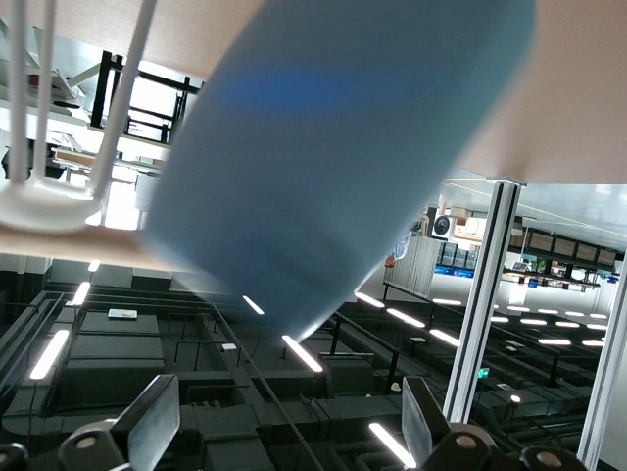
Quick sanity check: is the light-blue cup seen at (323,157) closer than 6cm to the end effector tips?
No.

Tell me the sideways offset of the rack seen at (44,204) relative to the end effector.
8.0cm left.

